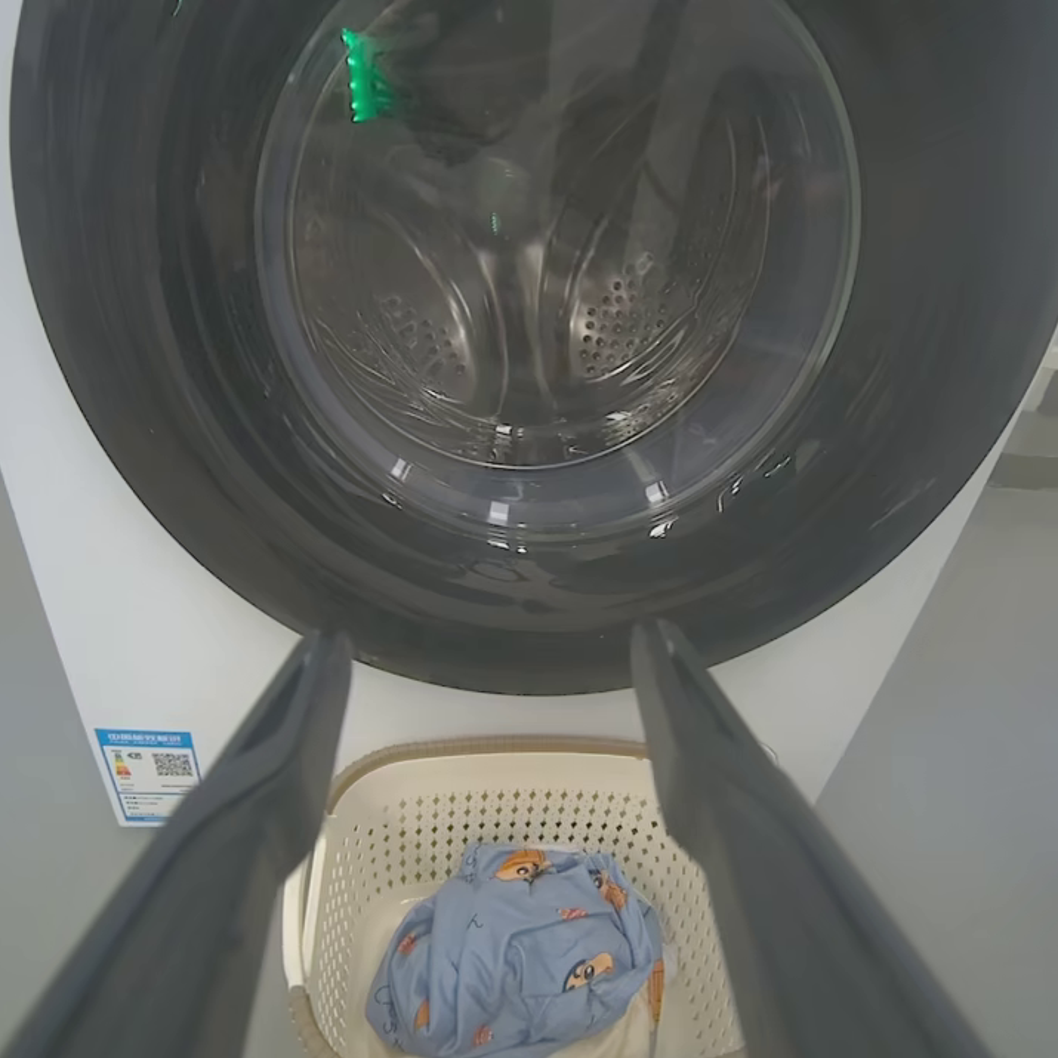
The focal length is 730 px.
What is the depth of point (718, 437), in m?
0.43
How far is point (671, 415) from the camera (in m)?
0.44
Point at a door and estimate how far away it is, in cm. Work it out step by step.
Pixel: (986, 293)
Endpoints: (52, 346), (1045, 346)
Apparent size = 1045 - 52 = 993 px
Real size ~ 45.6 cm
Distance = focal length * real size / apparent size = 730 * 45.6 / 993 = 33.5 cm
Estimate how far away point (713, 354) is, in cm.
42.9
